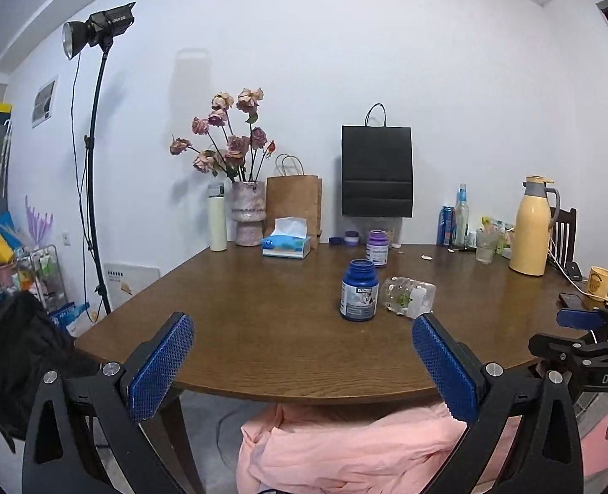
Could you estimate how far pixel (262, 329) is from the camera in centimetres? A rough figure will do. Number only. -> 40
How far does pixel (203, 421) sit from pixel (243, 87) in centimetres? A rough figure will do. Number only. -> 138
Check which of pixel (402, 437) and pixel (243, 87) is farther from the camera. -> pixel (243, 87)
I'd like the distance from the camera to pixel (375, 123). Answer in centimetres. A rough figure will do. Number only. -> 91
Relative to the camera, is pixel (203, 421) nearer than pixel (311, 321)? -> No.
